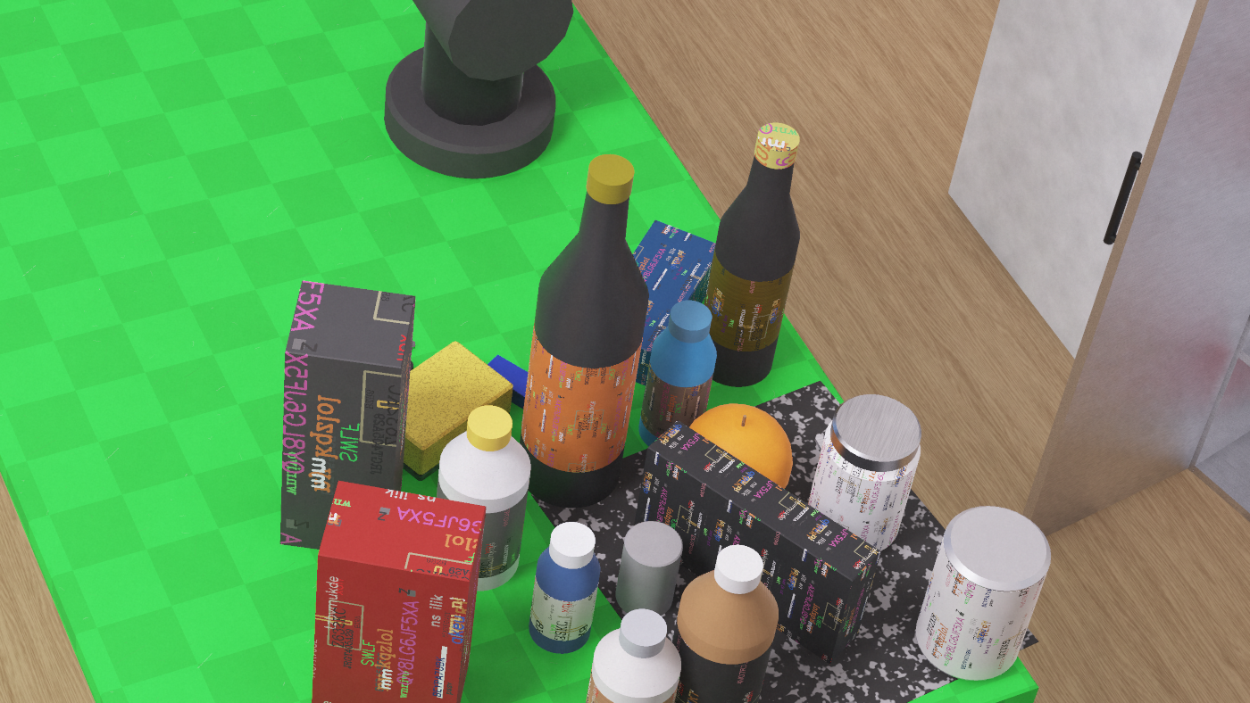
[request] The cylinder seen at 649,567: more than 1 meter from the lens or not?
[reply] Yes.
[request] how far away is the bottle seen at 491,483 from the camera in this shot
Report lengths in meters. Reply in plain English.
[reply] 1.82 meters or so.
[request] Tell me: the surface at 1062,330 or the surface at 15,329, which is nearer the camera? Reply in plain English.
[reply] I'd say the surface at 15,329.
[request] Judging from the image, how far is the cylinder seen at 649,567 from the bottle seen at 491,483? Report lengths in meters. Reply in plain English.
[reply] approx 0.13 meters
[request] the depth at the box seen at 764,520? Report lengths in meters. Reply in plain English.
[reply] The depth is 1.85 meters.
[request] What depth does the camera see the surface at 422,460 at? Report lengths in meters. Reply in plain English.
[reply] The camera is 1.95 meters from the surface at 422,460.
